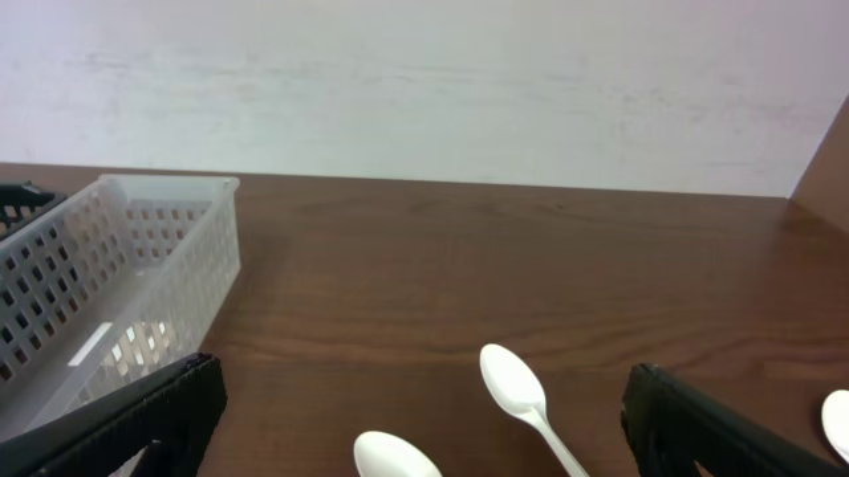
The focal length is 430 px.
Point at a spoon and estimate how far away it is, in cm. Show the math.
Location: (388, 457)
Edges: (354, 453), (423, 453)
Span in pixels = 423 - 354 = 69 px
Physical span ≈ 4.2 cm
Depth = focal length · physical span / span in pixels = 430 · 4.2 / 69 = 26.2 cm
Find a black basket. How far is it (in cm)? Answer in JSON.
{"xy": [28, 200], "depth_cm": 35.1}
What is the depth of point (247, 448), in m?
0.266
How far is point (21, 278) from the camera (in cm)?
29.8
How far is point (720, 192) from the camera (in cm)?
62.4
